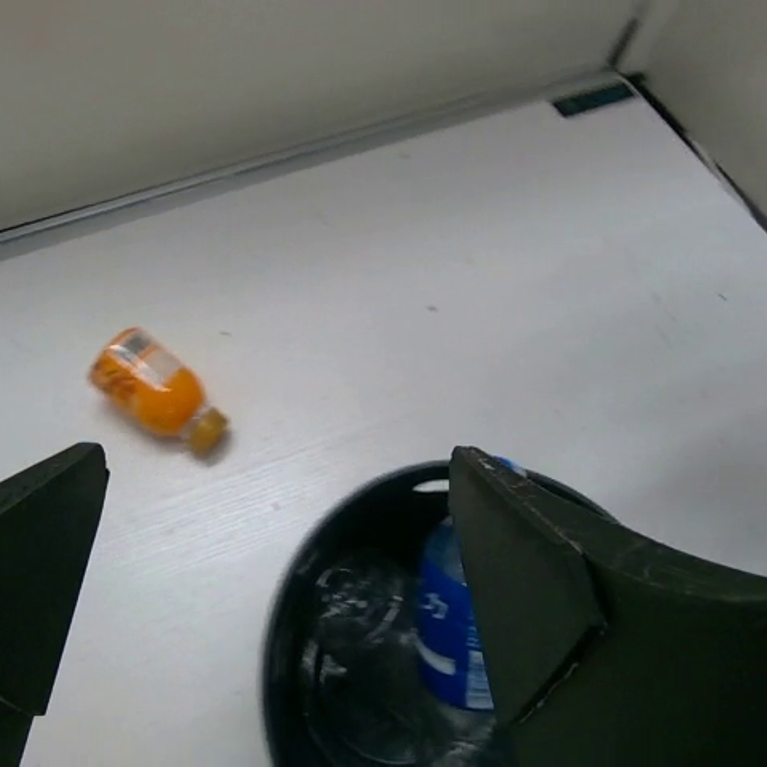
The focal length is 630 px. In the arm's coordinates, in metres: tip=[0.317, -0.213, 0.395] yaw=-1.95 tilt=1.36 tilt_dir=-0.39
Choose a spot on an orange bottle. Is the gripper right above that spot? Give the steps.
Orange bottle: at (146, 382)
Where the gripper would land: (267, 633)
Error right in the image ≈ -0.104 m
Error up in the image ≈ 0.185 m
Image right, in the arm's axes = (cos(yaw), sin(yaw)) = (cos(-1.95), sin(-1.95)) = (-0.370, -0.929)
Image up, in the arm's axes = (-sin(yaw), cos(yaw)) = (0.929, -0.370)
Move = error right * image right + error up * image up = -0.104 * (-0.370, -0.929) + 0.185 * (0.929, -0.370) = (0.210, 0.028) m
Goal = tip + move = (0.317, -0.213) + (0.210, 0.028) = (0.527, -0.185) m
Length of the move = sqrt(0.210^2 + 0.028^2) = 0.212 m
Lined up (within 0.02 m)? 0.212 >= 0.02, so no
